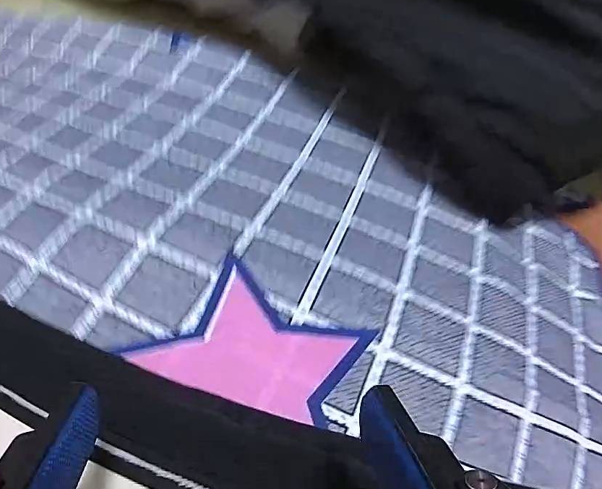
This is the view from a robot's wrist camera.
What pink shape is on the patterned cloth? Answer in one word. Star
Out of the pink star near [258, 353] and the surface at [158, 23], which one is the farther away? the surface at [158, 23]
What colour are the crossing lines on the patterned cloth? The crossing lines are white.
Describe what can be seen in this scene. A grey cloth with a white grid pattern fills most of the view, with a pink, dark-edged star on it. A black band runs across the bottom behind the two gripper fingers, and something dark and blurry covers the upper right.
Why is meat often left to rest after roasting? To help it keep its juices
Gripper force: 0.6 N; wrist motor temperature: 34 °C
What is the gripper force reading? The gripper force reading is 0.6 N.
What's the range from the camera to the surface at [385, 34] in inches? about 10.9 inches
